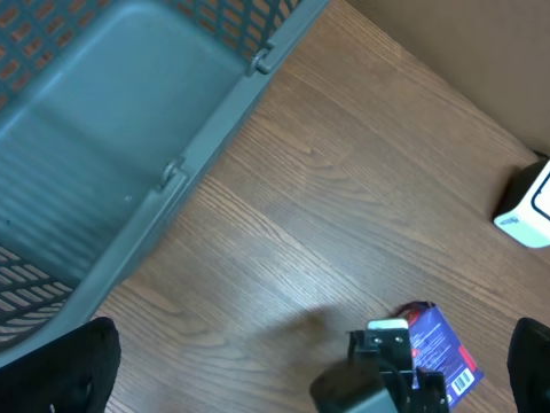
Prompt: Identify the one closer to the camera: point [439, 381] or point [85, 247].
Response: Point [439, 381]

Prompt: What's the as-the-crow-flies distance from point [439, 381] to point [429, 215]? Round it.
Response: 27 centimeters

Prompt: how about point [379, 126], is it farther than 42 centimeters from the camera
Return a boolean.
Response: True

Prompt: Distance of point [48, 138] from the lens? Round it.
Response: 49 centimeters

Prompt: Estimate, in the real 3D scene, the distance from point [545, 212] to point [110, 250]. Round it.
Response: 58 centimeters

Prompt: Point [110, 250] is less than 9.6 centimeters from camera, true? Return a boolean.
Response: False

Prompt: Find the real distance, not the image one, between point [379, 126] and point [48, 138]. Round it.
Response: 46 centimeters

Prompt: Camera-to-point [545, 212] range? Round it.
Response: 52 centimeters

